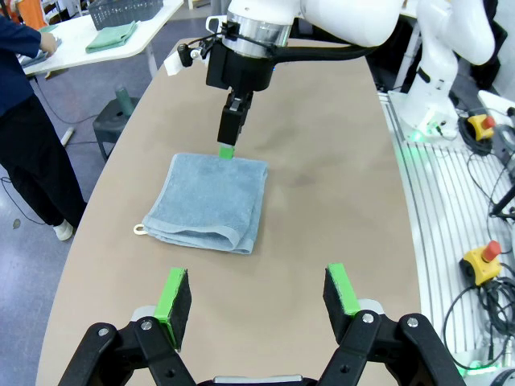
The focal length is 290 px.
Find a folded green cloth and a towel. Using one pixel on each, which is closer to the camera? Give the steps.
Folded green cloth: pixel (111, 36), depth ≈ 88.7 cm
Towel: pixel (205, 202), depth ≈ 49.7 cm
Compare the depths: 49.7 < 88.7
Answer: towel
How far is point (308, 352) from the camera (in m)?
0.36
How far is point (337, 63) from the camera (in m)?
0.76
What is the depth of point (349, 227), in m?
0.47
